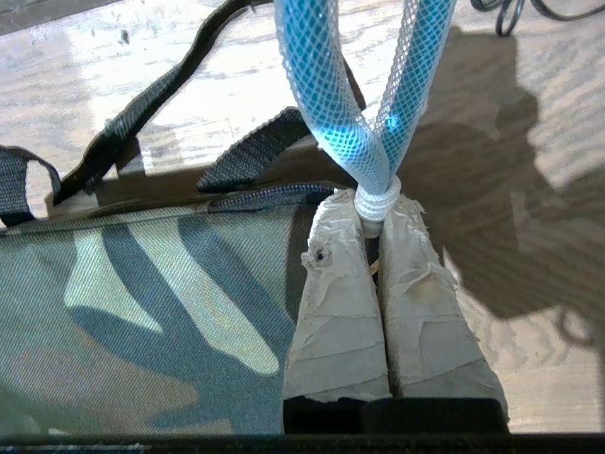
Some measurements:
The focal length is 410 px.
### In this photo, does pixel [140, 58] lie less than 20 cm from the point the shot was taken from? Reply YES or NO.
NO

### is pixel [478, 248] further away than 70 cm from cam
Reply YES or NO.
NO

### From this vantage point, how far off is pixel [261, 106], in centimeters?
31.3 cm

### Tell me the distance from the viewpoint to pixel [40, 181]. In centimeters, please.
37.3 cm

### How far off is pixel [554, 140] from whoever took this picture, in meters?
0.285 m

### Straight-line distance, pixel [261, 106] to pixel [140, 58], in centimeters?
10.2 cm

